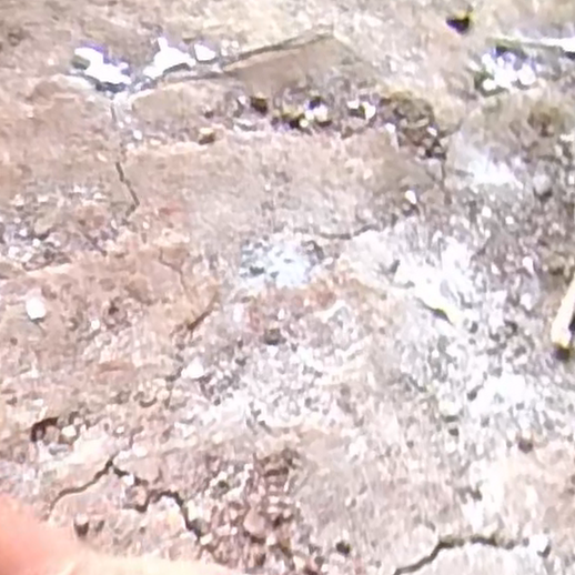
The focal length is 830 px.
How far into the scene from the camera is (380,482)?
1.775 ft

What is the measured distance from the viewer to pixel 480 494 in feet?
1.78

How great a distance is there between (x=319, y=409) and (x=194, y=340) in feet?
0.33

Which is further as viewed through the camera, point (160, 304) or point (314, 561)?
point (160, 304)

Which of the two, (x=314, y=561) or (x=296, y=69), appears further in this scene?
(x=296, y=69)

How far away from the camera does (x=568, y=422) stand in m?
0.58

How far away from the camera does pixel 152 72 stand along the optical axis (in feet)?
2.33

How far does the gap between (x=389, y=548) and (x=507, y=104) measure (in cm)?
39.5

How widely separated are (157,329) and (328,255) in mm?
143

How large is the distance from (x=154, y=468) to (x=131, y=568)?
0.14m

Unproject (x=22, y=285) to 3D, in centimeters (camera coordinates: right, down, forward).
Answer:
(-19.0, -0.1, 59.4)

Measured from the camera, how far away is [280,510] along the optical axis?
52.9 cm

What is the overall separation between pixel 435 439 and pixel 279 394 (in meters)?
0.11

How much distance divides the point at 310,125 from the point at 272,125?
3.2cm

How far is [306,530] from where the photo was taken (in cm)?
52.3

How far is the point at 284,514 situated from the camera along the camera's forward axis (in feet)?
1.73

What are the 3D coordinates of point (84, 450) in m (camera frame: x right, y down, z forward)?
(-0.131, 0.105, 0.534)

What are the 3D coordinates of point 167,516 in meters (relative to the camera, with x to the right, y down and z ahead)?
(-0.076, 0.145, 0.520)

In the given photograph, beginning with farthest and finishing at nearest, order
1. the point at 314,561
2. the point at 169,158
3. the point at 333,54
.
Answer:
the point at 333,54 → the point at 169,158 → the point at 314,561

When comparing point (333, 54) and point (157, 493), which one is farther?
point (333, 54)

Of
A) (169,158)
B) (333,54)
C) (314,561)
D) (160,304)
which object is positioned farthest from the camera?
(333,54)

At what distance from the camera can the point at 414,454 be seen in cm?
55.5

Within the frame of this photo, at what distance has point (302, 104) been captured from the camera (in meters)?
0.71
